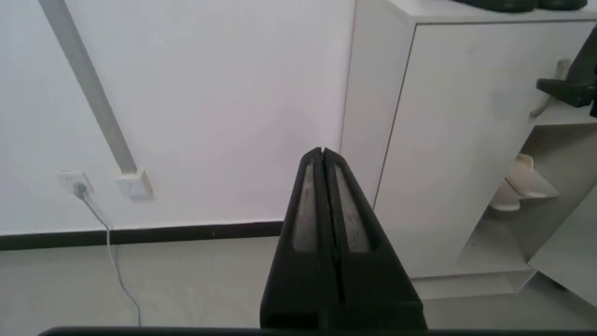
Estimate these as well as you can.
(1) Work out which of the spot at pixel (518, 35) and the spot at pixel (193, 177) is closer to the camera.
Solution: the spot at pixel (518, 35)
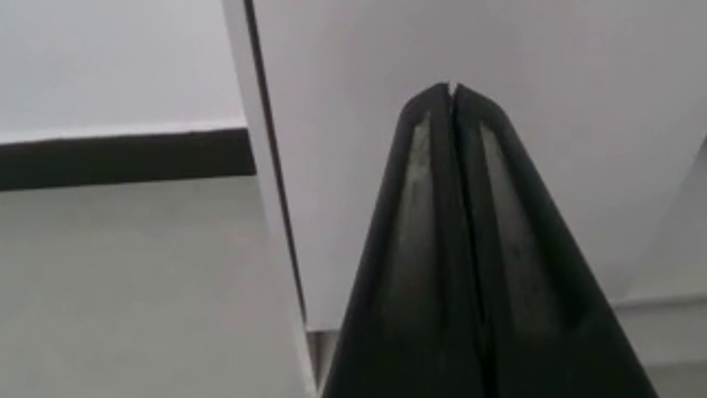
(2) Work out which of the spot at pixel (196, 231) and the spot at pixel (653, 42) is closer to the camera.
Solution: the spot at pixel (653, 42)
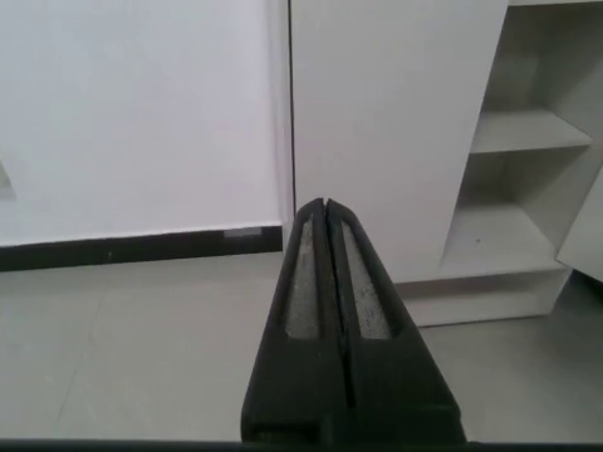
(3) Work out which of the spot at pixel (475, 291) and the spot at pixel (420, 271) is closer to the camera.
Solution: the spot at pixel (420, 271)
